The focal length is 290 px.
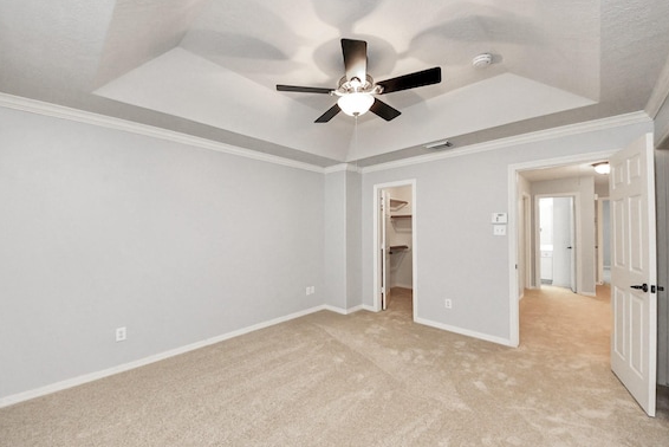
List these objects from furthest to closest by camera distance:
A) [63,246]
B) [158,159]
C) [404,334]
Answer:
[404,334], [158,159], [63,246]

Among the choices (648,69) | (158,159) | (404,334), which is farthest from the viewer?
(404,334)

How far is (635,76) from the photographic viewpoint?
2101 millimetres

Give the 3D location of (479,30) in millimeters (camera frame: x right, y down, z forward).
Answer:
(1046, -1402, 2184)

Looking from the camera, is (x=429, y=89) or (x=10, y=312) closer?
(x=10, y=312)

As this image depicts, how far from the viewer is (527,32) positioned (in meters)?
2.03

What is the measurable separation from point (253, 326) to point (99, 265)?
72.9 inches

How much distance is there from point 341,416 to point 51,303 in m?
2.49

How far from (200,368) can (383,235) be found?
312 cm

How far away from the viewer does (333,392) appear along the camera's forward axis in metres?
2.38

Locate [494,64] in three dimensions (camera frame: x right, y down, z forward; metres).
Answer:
(1.40, -1.39, 2.64)

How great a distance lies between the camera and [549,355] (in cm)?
307

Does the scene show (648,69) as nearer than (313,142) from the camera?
Yes

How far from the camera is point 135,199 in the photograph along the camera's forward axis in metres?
2.81

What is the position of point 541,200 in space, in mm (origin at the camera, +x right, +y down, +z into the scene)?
(5116, -568, 7448)

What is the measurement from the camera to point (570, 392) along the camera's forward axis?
2.40 metres

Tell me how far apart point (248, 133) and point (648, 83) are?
3.33 meters

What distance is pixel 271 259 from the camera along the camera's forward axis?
4.01 m

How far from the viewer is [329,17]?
6.72 ft

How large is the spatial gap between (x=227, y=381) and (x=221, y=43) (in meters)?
2.83

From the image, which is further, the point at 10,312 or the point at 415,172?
the point at 415,172

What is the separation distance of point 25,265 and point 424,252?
4.11 m

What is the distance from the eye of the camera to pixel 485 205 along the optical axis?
3565 millimetres
